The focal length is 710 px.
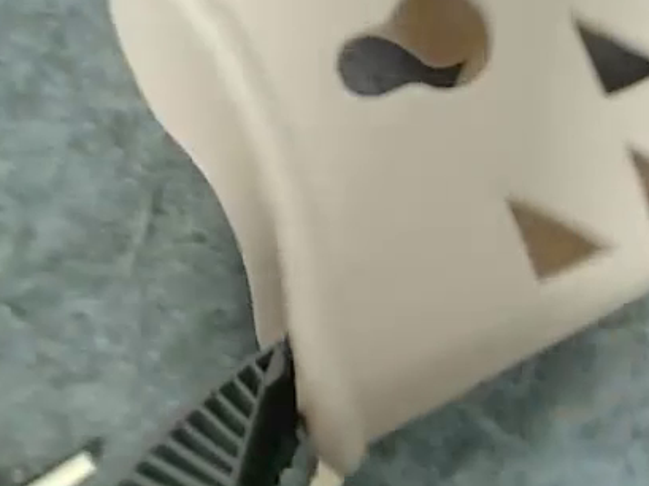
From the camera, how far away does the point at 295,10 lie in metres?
0.119

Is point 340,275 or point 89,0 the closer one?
point 340,275

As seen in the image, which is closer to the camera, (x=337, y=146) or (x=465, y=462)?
(x=337, y=146)

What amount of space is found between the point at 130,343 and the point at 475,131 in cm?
7.9

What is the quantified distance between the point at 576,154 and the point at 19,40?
4.36 inches

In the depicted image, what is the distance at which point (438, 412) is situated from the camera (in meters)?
0.146

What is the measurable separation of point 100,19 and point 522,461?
0.125 m

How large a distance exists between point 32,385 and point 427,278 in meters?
0.082

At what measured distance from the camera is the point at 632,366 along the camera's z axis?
148 mm

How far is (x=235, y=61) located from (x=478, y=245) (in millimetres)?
49

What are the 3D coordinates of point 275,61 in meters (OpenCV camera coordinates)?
(-0.008, -0.029, 0.118)

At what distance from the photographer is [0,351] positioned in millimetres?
144

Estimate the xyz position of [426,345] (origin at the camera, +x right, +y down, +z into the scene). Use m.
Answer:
(0.016, 0.016, 0.114)

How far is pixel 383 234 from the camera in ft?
0.378

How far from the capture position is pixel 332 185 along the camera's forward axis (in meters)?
0.116

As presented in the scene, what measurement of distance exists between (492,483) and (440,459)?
0.040ft

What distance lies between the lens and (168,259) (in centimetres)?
14.7

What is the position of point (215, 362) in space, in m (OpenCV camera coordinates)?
(-0.022, 0.024, 0.146)

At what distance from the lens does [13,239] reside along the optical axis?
146mm

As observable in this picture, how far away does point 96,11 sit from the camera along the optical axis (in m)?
0.152

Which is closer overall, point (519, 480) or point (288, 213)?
point (288, 213)
